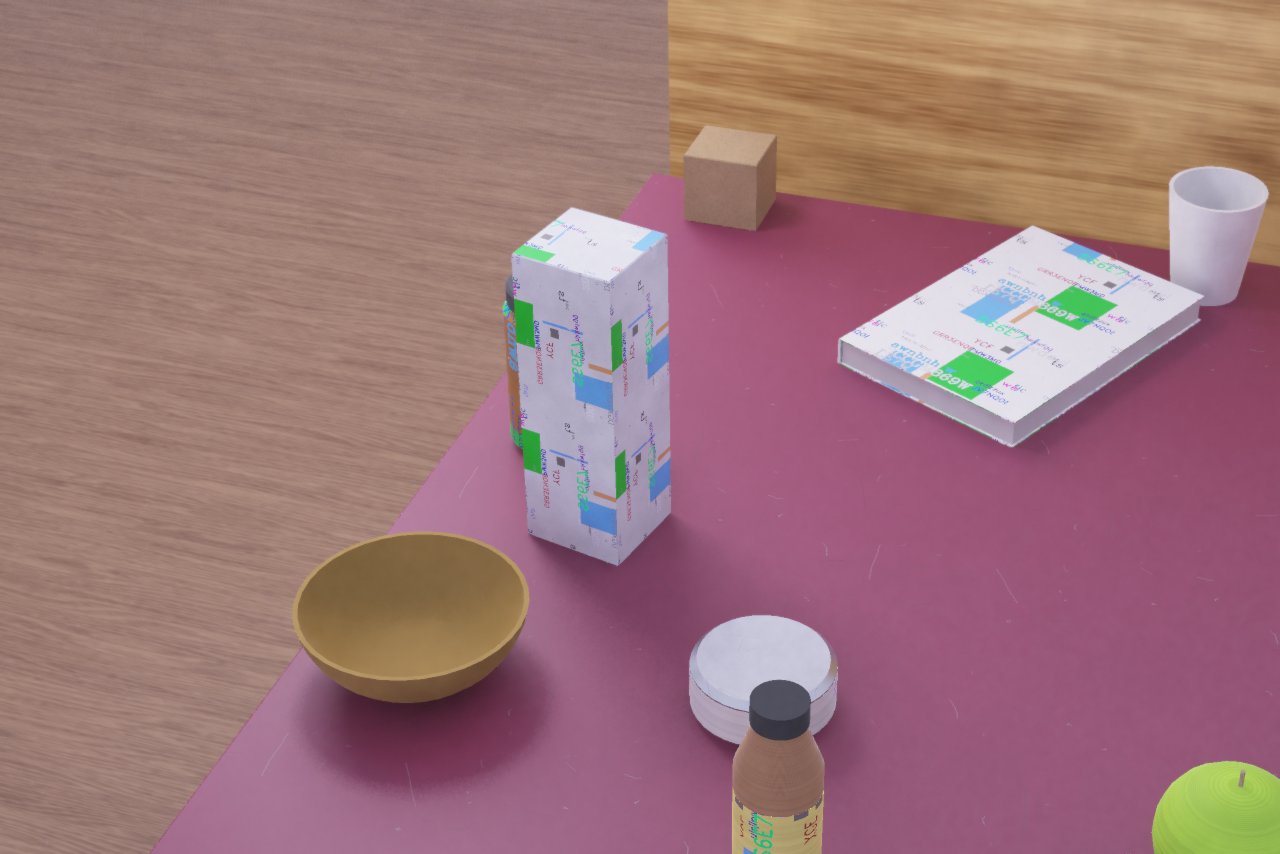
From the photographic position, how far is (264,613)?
245.3cm

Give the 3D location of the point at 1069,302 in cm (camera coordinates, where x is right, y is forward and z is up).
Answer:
(31.4, 159.3, 9.1)

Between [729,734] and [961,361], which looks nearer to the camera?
[729,734]

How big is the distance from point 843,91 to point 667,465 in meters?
0.527

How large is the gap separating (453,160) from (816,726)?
2238 mm

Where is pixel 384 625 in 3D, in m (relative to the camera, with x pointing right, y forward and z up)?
(-0.156, 1.326, -0.121)

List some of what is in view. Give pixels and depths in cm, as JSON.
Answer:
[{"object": "bowl", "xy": [411, 615], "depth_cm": 133.3}, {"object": "book", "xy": [1020, 334], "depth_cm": 155.8}]

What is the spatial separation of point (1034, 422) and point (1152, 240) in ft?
1.184

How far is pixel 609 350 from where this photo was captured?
1287 mm

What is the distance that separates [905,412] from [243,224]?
1.879 metres

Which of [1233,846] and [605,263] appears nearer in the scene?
[1233,846]

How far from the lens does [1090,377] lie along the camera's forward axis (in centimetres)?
152.2

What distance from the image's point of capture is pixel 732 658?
4.095ft

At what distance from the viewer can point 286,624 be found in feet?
7.994

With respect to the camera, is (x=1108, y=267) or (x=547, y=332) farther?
(x=1108, y=267)

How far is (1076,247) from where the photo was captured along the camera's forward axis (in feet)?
5.444

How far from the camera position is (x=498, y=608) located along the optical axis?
1.314 meters

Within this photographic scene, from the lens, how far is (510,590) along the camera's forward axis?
1.308 m
